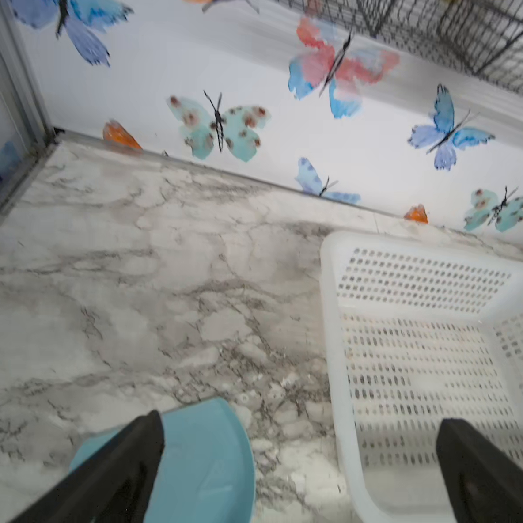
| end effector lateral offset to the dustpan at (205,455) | left: 8.7 cm |
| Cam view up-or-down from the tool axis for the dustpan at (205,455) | down |
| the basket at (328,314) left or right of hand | right |
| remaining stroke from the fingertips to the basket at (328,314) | 16.9 cm |
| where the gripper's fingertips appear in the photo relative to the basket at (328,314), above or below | below |
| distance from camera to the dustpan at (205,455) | 27.4 cm |
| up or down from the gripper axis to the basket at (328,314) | down |
